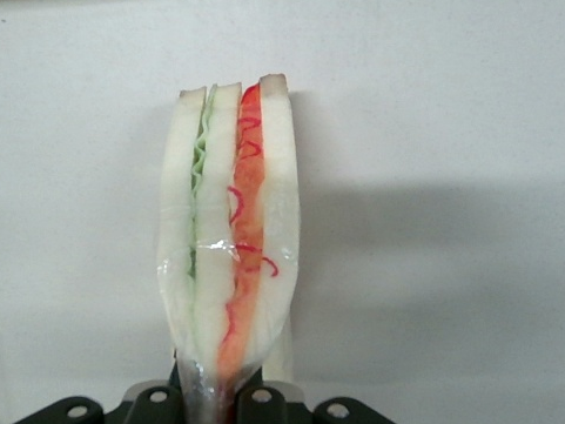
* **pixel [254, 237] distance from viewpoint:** 5.5 inches
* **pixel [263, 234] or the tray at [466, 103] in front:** pixel [263, 234]
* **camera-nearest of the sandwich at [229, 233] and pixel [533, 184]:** the sandwich at [229, 233]
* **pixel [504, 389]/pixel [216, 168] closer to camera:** pixel [216, 168]
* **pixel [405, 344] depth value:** 9.6 inches
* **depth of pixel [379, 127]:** 8.7 inches
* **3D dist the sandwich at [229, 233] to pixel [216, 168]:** 0.9 inches
